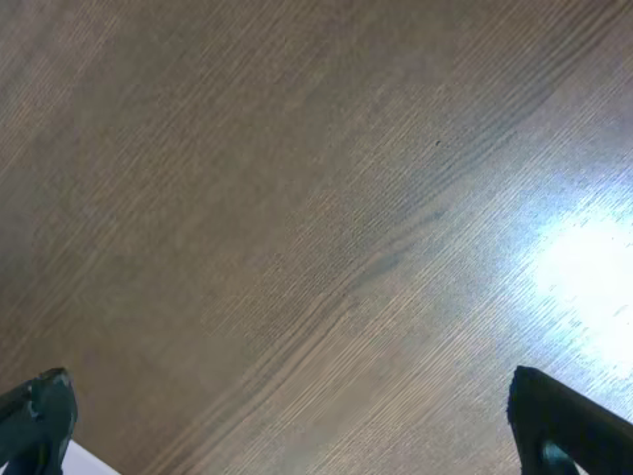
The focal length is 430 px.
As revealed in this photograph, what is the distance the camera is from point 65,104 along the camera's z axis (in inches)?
12.31

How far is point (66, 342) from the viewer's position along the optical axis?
331 mm

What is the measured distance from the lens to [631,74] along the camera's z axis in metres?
0.324

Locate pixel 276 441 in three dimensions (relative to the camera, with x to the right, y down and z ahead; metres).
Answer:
(-0.033, 0.165, 0.345)

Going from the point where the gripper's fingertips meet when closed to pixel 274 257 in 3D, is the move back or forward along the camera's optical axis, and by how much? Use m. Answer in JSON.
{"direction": "forward", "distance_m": 0.235}

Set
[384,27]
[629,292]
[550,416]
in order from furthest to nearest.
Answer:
[629,292]
[384,27]
[550,416]

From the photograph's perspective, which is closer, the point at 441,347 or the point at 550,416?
the point at 550,416

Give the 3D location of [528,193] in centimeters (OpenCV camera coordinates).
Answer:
(15.6, -3.3, 33.1)

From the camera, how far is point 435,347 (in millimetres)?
341

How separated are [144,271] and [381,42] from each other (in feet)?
0.818

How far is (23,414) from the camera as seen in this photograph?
2.86 inches

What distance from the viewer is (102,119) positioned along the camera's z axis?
0.315 meters

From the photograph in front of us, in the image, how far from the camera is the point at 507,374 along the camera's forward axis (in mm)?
345

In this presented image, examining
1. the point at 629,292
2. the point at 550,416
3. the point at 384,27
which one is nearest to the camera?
the point at 550,416

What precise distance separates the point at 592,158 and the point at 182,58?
31.3 centimetres

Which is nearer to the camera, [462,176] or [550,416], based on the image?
[550,416]

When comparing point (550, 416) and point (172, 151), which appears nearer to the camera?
point (550, 416)

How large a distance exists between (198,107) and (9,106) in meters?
0.149

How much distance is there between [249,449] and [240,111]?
0.269 m

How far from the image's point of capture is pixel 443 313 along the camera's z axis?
1.110ft

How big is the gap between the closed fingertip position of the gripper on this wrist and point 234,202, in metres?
0.244

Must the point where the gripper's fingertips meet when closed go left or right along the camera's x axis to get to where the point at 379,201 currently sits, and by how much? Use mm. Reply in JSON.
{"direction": "right", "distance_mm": 54}

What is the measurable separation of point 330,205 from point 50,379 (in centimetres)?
25.8

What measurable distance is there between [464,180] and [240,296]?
191 millimetres

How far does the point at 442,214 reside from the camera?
1.084 ft

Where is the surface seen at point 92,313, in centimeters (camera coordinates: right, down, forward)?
(-18.0, 6.1, 33.0)

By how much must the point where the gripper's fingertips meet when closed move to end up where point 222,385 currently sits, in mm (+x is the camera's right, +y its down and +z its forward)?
(-68, 85, 245)
